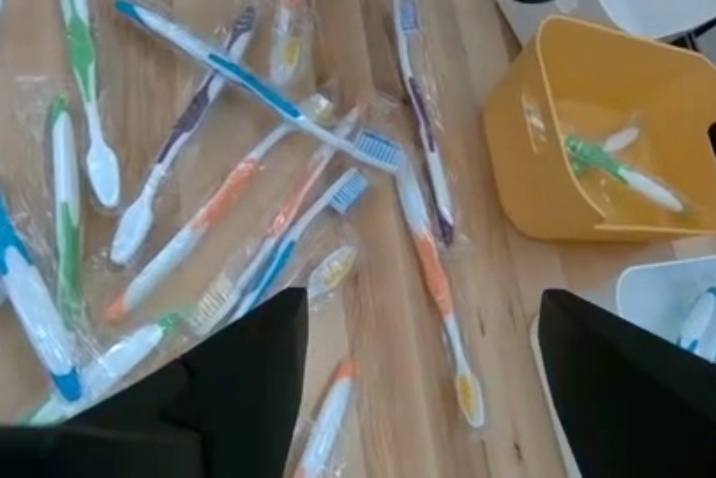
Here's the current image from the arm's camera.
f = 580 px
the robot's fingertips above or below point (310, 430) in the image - Above
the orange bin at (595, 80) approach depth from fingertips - 14.3 inches
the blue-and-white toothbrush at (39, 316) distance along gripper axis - 4.4 inches
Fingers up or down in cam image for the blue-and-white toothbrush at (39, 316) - Down
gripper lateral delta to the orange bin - 6.5 inches to the right
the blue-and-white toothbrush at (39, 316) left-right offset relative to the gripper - 5.9 inches to the left
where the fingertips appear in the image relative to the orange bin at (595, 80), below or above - Below
